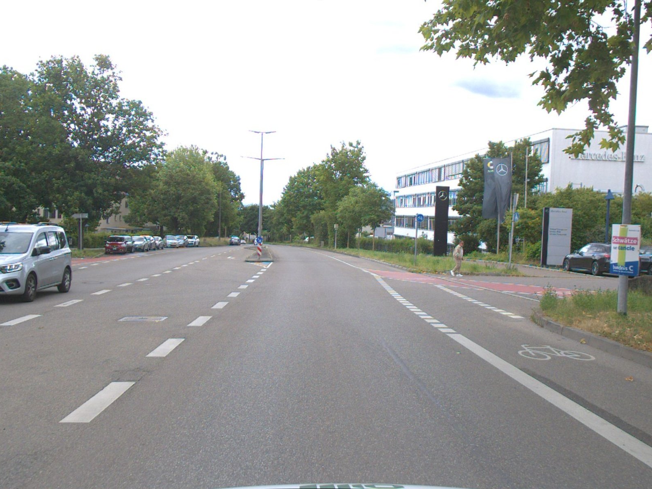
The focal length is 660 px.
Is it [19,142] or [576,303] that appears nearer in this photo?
[576,303]

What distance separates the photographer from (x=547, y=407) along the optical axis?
6093 mm

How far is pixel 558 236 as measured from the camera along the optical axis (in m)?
36.5

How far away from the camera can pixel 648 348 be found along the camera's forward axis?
343 inches

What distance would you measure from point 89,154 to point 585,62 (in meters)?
48.9

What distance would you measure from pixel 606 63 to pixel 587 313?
15.0 feet

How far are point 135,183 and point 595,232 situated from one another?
37.5 m

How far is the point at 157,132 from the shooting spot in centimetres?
5579

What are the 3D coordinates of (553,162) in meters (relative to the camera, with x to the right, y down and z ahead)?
(21.47, -7.41, 62.45)

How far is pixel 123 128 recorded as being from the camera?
180 feet

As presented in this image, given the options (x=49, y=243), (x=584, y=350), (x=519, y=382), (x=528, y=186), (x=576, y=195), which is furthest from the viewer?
(x=528, y=186)

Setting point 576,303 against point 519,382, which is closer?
point 519,382

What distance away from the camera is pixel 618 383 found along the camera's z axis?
7.23 m

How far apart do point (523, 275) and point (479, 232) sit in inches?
1000

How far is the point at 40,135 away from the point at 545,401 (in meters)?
55.9

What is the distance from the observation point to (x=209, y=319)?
12298 millimetres

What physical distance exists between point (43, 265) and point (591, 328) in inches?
492

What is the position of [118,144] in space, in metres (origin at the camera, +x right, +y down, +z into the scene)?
(-17.57, -8.09, 55.34)

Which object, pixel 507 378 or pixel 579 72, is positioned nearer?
pixel 507 378

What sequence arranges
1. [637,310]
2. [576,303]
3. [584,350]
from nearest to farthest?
[584,350]
[637,310]
[576,303]

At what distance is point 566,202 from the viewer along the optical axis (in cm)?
3845

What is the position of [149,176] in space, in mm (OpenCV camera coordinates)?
(-15606, -5713, 58076)

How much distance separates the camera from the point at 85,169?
5392 centimetres
